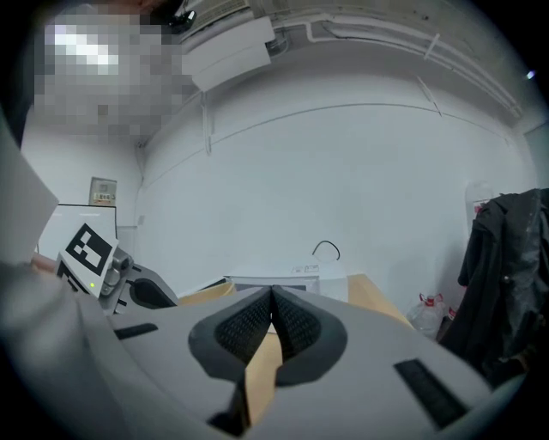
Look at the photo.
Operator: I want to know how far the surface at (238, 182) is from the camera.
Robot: ~1039 millimetres
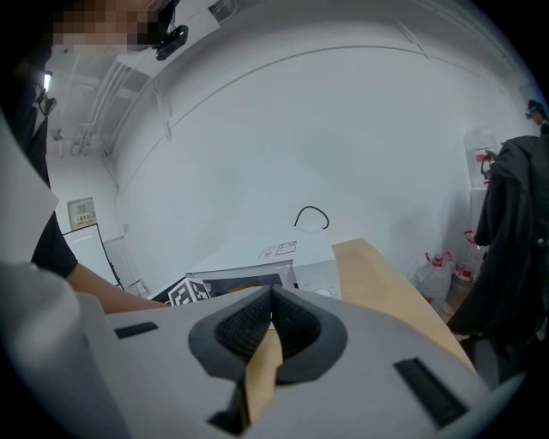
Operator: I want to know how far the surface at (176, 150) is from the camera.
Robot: ~852 millimetres
